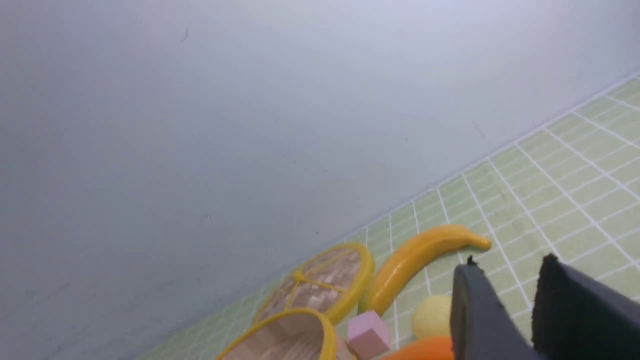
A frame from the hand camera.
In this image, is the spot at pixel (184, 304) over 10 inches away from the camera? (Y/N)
Y

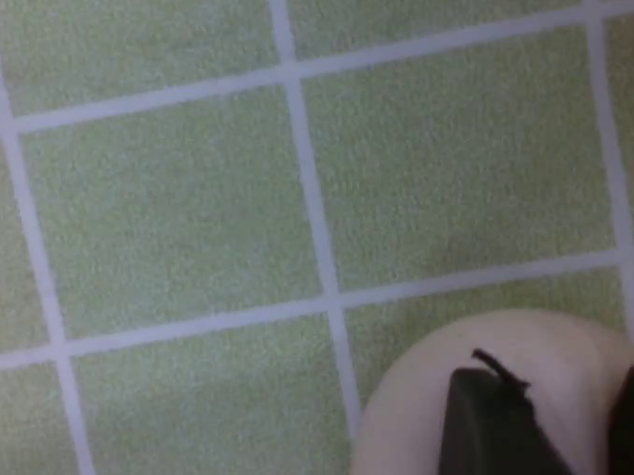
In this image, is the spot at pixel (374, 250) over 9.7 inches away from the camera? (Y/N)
N

